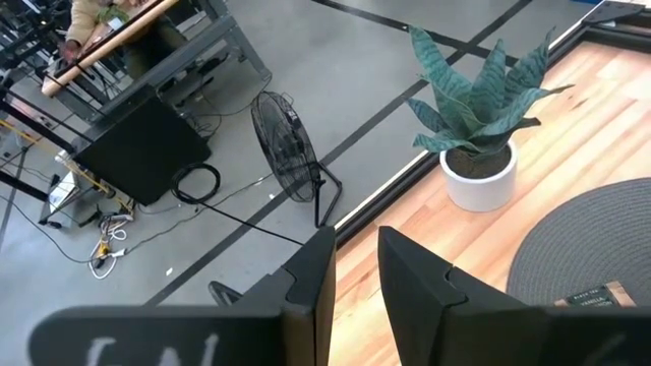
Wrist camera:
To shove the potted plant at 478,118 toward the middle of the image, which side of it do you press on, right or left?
right

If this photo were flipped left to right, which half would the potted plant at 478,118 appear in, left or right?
left

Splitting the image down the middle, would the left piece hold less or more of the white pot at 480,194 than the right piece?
less

